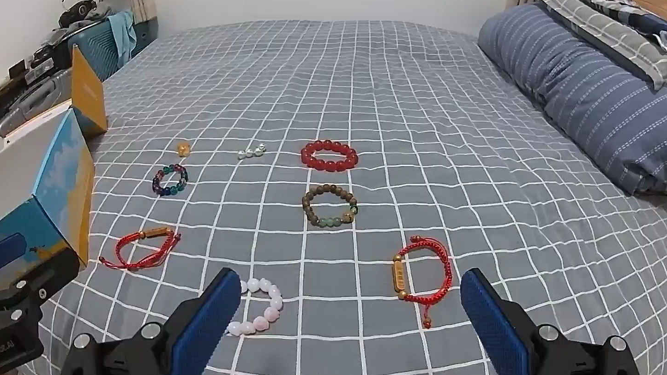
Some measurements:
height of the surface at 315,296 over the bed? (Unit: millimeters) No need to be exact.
~0mm
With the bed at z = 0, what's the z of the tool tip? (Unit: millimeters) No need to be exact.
~105mm
